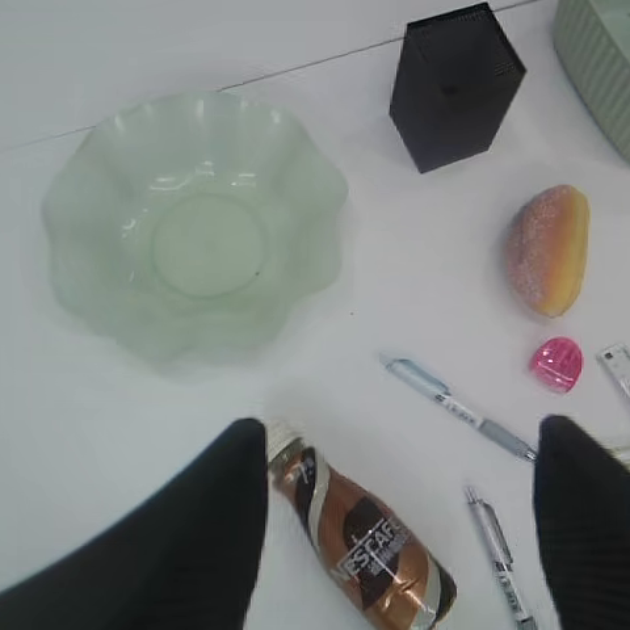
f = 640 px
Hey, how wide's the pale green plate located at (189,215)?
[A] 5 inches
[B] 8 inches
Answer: [B] 8 inches
